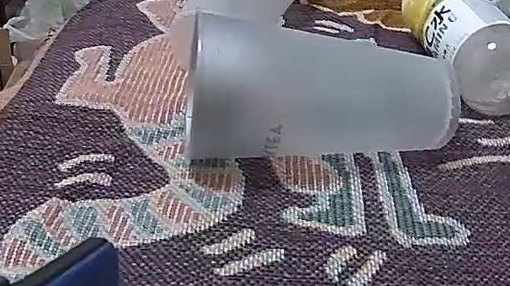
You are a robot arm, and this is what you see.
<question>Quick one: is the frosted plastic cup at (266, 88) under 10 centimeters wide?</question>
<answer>yep</answer>
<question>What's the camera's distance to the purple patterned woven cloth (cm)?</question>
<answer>28.2 centimeters</answer>
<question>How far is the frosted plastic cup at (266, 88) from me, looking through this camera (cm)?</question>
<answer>31.3 centimeters</answer>
